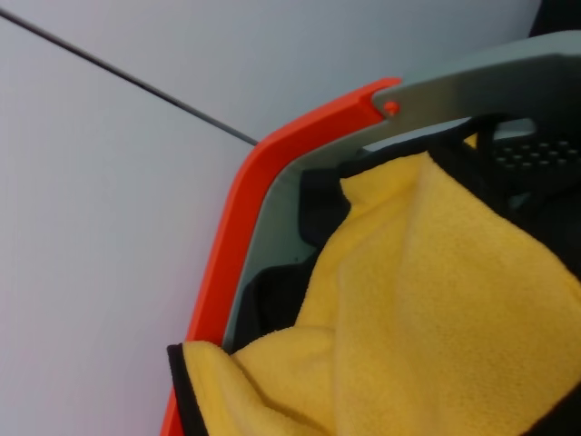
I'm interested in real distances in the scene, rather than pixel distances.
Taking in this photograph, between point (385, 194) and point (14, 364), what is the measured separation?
24.7 centimetres

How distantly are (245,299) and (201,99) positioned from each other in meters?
0.151

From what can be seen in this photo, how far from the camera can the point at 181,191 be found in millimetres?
392

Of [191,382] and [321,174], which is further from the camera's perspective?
[321,174]

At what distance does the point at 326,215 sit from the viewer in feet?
1.290

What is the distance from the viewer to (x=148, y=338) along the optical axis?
1.214ft

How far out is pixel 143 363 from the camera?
0.367 metres

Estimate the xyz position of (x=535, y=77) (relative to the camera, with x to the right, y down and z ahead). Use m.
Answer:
(0.109, -0.062, 0.242)

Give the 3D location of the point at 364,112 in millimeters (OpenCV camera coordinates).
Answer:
(46, -62, 319)

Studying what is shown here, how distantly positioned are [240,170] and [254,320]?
103 mm

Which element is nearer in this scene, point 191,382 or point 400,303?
point 400,303

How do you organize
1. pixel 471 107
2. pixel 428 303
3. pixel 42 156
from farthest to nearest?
pixel 42 156, pixel 471 107, pixel 428 303

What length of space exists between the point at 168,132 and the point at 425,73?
19.1 centimetres

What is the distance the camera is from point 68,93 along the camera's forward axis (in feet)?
1.174

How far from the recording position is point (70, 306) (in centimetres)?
34.7

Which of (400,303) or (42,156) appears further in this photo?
(42,156)

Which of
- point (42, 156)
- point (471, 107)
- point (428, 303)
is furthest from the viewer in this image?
point (42, 156)

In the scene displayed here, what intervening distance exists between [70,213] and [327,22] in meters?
0.263

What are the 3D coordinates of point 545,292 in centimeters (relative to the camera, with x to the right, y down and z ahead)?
(9.5, 2.6, 20.3)

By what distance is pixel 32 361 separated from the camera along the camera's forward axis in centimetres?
33.3

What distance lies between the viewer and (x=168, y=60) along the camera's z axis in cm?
39.4

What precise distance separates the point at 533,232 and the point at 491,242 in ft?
0.052

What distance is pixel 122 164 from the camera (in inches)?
14.63
